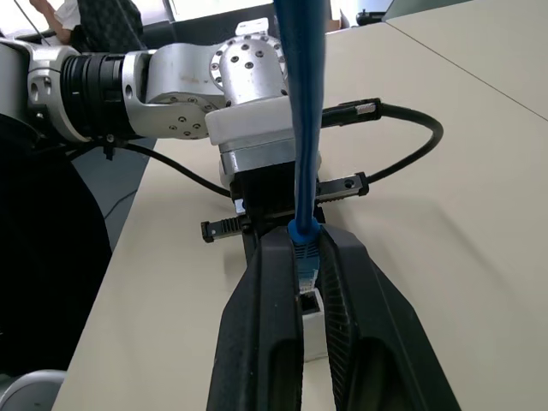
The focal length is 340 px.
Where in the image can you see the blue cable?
[300,128]

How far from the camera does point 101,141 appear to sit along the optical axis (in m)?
0.25

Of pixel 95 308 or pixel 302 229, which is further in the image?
pixel 95 308

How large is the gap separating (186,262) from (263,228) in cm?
9.3

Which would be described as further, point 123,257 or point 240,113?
point 123,257

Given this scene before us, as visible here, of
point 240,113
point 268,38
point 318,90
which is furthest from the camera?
point 268,38

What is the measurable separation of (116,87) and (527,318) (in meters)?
0.28

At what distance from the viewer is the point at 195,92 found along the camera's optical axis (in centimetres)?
21.2

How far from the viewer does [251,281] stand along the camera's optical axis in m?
0.07

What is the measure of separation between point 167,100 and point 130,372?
16.7 cm

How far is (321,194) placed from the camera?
193 millimetres

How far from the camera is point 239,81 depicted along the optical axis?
0.20 m

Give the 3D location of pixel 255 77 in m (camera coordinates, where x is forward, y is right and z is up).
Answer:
(0.200, -0.009, 0.076)

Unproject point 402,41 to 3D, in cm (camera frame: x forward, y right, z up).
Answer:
(50.6, 19.9, 24.8)

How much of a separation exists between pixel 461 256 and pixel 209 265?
166mm

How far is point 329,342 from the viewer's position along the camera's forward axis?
0.07 m

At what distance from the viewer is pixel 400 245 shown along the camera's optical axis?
22.3 cm

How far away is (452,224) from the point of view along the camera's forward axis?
0.23 metres
